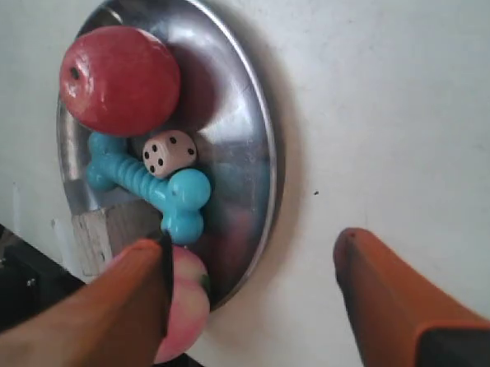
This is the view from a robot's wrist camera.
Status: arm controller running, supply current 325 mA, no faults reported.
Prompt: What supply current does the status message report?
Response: 325 mA

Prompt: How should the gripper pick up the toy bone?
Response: Grip it across its narrow ridged middle and lift it straight up, taking care not to knock the die beside it.

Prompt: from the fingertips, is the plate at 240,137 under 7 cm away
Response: no

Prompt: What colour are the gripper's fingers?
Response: The gripper's fingers are orange.

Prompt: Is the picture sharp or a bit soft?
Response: A bit soft and grainy

